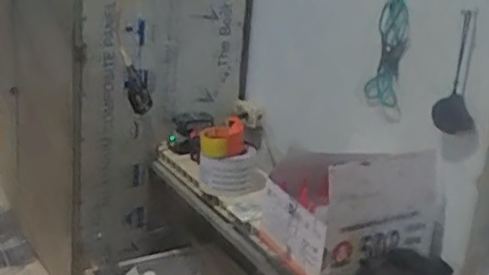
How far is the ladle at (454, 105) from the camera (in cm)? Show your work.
Opposite edges: (462, 10), (461, 133)
Physical size ≈ 22.5 cm
Size in the image = sqrt((462 - 461)^2 + (133 - 10)^2) = 123 px
Focal length ≈ 600 px
Depth = focal length * physical size / size in the image = 600 * 22.5 / 123 = 109.8 cm
